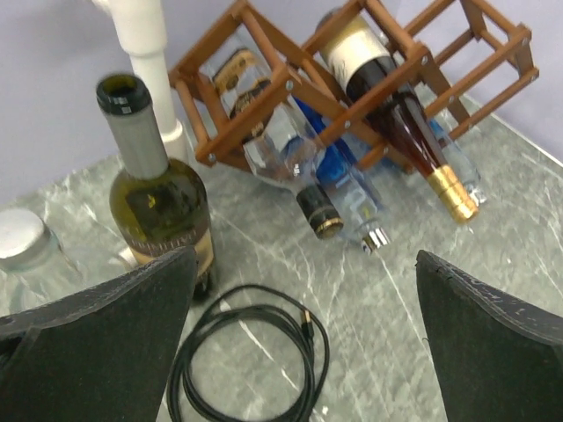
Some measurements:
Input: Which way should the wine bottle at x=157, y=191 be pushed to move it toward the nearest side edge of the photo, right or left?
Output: Left
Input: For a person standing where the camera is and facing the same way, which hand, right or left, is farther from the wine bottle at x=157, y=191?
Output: Right
